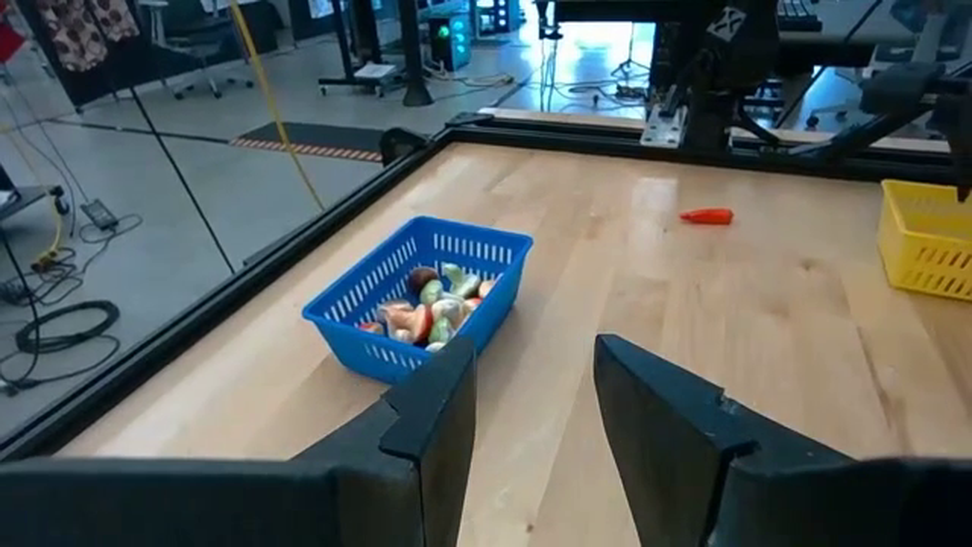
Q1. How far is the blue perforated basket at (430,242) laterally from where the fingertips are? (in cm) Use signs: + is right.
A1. -6.4

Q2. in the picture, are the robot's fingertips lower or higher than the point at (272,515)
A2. higher

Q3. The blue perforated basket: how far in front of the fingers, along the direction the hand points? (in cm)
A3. 32.5

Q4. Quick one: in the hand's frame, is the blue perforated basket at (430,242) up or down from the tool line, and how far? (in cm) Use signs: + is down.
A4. 6.4

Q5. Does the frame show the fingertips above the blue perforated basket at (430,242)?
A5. no

